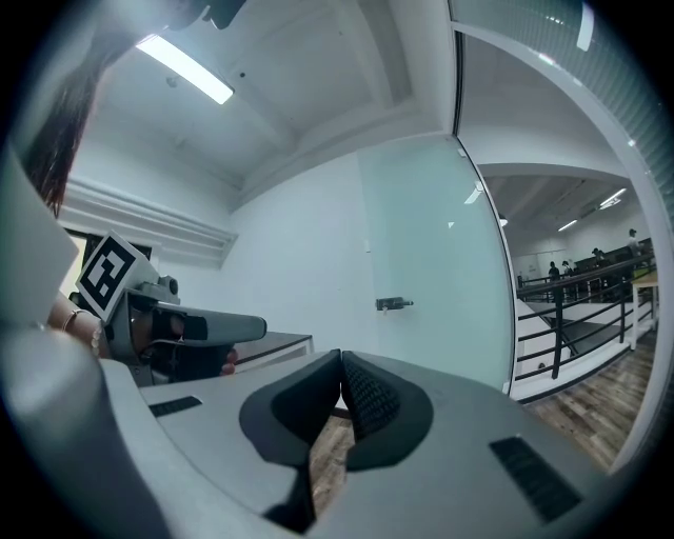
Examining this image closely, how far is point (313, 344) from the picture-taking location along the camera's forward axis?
142.5cm

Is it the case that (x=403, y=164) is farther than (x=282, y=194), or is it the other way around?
(x=282, y=194)

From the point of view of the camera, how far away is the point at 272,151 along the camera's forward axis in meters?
2.270

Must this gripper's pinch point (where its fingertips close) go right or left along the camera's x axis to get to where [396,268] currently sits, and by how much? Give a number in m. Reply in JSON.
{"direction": "right", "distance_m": 0.419}

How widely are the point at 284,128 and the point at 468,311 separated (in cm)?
320.0

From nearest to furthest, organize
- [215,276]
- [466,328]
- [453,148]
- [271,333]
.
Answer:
[466,328]
[453,148]
[271,333]
[215,276]

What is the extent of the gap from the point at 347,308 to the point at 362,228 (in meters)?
0.710

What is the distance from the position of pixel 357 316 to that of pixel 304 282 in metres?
0.610

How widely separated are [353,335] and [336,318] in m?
0.205

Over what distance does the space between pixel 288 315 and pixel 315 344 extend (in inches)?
16.48

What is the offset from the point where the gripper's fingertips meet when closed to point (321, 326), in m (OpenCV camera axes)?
(-0.156, 0.446, 1.310)

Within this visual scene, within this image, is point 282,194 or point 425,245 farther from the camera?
point 282,194

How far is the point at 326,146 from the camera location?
1.940m

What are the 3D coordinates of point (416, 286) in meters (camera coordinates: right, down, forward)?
(0.534, 0.103, 1.054)

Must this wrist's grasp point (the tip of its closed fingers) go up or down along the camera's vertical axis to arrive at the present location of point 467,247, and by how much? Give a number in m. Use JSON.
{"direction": "up", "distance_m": 0.224}

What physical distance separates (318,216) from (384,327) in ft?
4.013

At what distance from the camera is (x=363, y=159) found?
4.544ft

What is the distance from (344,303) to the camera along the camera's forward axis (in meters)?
1.359

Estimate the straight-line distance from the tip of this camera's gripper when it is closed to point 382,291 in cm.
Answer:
108.6

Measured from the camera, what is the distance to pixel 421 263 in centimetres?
106.3

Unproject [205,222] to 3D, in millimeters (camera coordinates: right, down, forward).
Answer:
(-1772, -657, 1721)

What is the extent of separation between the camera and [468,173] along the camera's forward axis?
0.984 m

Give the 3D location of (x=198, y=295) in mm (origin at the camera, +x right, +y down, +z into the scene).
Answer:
(-2131, 350, 1958)

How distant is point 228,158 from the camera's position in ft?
6.948

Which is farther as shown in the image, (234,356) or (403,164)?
(403,164)

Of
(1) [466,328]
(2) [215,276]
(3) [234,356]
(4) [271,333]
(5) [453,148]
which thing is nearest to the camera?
(3) [234,356]

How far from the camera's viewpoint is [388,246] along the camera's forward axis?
118.0 centimetres
